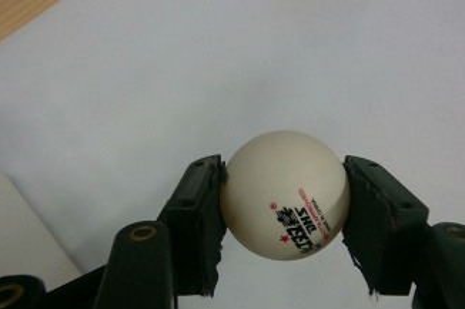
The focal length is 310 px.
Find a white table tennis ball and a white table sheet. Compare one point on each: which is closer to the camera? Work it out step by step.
White table tennis ball: pixel (284, 194), depth ≈ 8.6 cm
White table sheet: pixel (308, 64), depth ≈ 25.9 cm
Compare the depths: 8.6 < 25.9
Closer: white table tennis ball
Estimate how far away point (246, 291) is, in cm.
21.6
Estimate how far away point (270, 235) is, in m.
0.09
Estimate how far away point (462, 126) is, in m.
0.25
